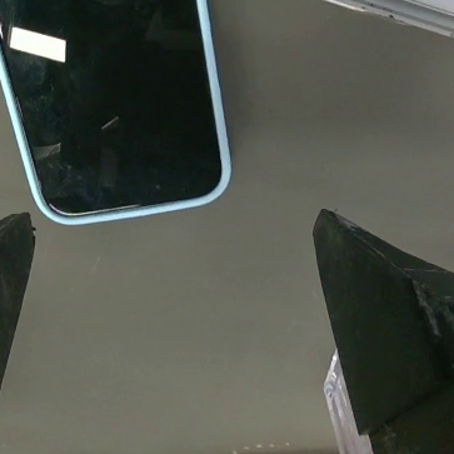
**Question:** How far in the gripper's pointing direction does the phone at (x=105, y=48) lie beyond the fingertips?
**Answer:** ~2.2 inches.

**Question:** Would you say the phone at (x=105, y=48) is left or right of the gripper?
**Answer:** Left.

